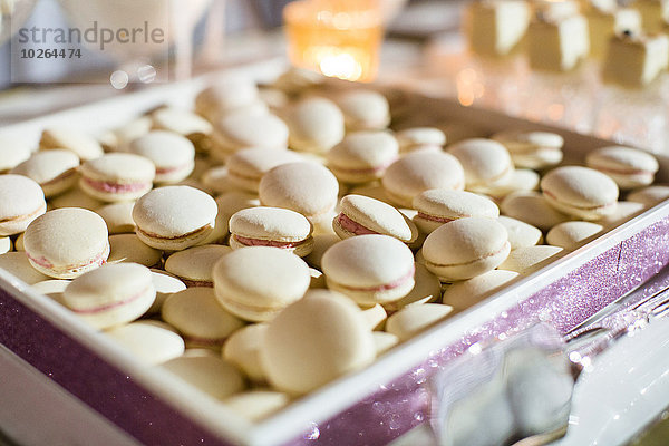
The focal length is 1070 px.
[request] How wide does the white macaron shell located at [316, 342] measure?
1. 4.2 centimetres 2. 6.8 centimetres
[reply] 1
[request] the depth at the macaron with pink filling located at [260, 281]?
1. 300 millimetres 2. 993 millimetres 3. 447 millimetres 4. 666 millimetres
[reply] 3
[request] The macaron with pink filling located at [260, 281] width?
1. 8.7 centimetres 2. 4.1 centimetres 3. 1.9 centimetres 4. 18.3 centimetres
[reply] 2
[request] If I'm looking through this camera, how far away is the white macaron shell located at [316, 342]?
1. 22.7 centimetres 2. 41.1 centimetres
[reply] 2
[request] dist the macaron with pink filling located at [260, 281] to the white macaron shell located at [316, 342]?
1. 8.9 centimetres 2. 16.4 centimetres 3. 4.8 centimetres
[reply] 3
